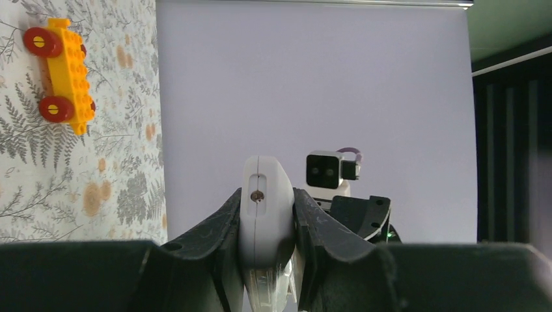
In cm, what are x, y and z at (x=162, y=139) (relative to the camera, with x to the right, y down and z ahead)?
(-31.2, -5.3, 75.8)

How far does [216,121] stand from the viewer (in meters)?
0.786

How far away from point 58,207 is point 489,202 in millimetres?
2573

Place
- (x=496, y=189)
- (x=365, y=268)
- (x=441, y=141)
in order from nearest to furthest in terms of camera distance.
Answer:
(x=365, y=268) → (x=441, y=141) → (x=496, y=189)

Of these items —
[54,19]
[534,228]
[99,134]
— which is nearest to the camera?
[54,19]

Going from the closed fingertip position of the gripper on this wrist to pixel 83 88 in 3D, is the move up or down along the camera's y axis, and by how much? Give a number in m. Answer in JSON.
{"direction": "up", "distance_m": 0.097}

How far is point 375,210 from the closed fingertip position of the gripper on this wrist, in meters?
0.159

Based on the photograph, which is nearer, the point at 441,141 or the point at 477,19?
the point at 441,141

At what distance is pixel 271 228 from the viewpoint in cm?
9.8

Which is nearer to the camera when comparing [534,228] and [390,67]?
[390,67]

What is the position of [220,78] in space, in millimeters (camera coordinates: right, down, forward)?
(-158, -225, 785)

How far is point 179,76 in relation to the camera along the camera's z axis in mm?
769

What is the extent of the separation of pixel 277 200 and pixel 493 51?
2.382 metres

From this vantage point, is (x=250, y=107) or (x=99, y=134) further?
(x=250, y=107)

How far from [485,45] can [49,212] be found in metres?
2.322

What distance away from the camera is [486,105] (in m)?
2.062

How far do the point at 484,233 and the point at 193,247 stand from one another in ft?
8.788

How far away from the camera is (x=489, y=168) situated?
2.068m

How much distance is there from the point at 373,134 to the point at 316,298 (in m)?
0.822

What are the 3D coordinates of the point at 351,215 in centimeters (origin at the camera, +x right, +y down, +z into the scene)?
(7.6, 5.8, 28.5)

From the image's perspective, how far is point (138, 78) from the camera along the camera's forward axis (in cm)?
57.6

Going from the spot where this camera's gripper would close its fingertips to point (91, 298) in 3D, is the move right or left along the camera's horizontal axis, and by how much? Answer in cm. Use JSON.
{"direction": "left", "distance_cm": 1.8}

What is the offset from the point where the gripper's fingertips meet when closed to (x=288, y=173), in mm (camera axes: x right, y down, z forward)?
(33, 23, 666)

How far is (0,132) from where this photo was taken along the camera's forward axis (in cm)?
23.3

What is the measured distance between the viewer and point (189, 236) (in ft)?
0.270

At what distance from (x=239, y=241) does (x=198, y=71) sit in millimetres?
760

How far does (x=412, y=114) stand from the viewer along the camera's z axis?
0.846 meters
